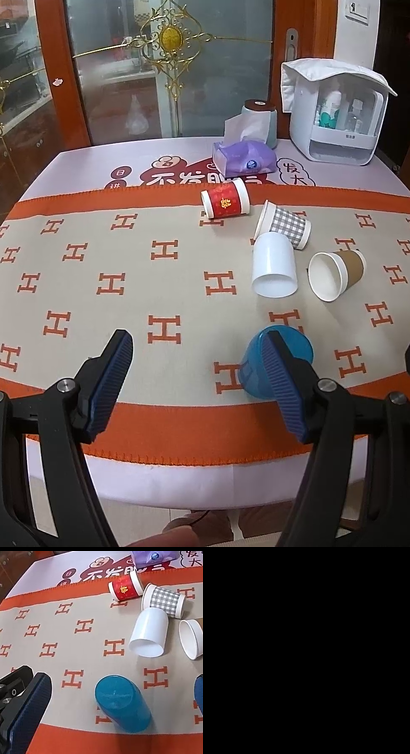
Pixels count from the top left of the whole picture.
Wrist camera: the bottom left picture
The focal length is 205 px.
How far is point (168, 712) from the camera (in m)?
0.32
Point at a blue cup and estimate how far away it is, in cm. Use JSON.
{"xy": [122, 708], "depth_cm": 24.8}
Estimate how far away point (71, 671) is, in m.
0.43
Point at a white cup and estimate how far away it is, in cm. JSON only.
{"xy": [149, 636], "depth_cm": 37.3}
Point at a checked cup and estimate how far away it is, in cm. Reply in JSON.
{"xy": [163, 600], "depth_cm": 43.0}
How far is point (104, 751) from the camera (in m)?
0.30
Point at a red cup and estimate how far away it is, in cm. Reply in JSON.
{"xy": [125, 590], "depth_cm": 50.9}
